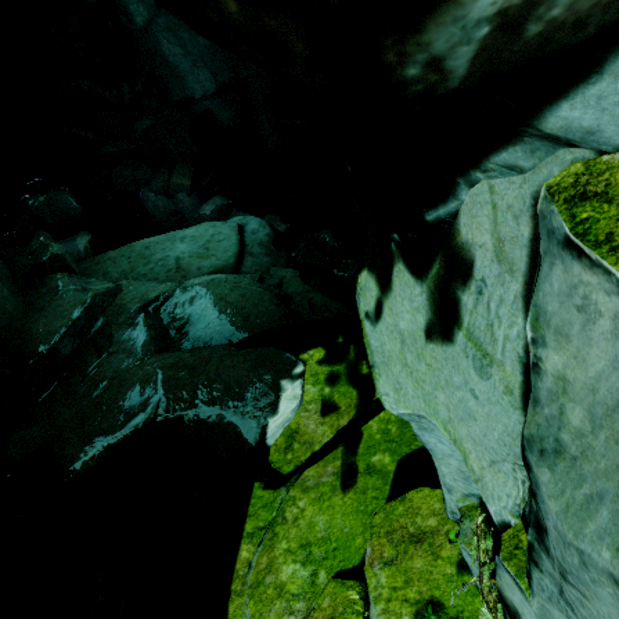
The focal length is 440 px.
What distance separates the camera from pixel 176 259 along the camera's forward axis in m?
13.0

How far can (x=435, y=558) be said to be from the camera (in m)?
4.42

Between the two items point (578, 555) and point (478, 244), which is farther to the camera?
point (478, 244)

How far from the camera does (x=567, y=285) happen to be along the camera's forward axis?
111cm

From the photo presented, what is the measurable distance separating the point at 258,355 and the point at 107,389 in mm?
3281

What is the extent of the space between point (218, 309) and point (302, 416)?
4.05 metres

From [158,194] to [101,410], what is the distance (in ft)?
43.8

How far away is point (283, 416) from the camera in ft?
24.7

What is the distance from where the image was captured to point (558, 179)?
1087 millimetres

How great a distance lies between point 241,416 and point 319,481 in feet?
6.59

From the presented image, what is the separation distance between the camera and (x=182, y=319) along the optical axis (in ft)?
35.5

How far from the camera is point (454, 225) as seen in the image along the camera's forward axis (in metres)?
2.24

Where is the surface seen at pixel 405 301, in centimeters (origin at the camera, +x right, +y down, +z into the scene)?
(63, -6, 285)

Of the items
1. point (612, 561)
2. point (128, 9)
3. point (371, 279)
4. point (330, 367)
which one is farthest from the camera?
point (128, 9)

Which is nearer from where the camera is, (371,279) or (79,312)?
(371,279)

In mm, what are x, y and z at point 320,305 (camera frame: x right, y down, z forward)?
(287, -125, 10480)

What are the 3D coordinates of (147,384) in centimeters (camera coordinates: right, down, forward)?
(-314, 143, 911)

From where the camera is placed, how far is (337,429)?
718cm

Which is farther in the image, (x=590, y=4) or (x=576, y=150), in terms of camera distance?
(x=576, y=150)

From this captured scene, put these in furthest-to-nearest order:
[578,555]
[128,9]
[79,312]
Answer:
[128,9] → [79,312] → [578,555]

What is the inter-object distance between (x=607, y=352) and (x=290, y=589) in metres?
5.63

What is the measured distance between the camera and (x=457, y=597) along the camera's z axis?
3.99 m

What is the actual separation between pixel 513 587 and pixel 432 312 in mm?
1419
